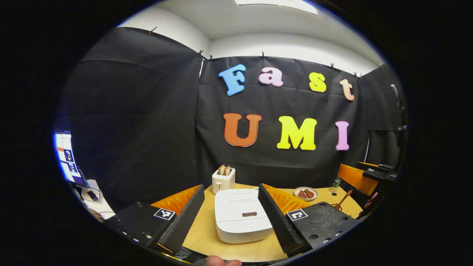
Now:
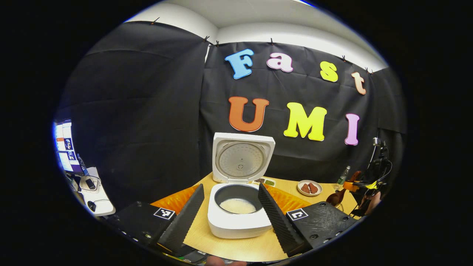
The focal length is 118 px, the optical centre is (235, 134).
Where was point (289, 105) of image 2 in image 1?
[280, 119]
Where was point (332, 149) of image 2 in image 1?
[324, 156]
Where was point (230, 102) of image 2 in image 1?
[224, 119]
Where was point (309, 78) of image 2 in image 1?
[298, 90]
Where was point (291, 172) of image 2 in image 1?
[286, 182]
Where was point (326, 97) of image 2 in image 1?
[316, 108]
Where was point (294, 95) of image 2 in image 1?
[285, 109]
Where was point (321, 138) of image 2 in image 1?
[313, 147]
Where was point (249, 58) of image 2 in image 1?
[242, 73]
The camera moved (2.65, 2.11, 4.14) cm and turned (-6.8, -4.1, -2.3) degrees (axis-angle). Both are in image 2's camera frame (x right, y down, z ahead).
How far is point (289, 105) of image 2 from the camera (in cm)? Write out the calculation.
In image 1: (280, 119)
Lens distortion: too large to triangulate
Depth by eye: about 78.4 cm
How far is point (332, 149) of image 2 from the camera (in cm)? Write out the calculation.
In image 1: (324, 156)
Lens distortion: too large to triangulate
Depth by eye: about 69.4 cm
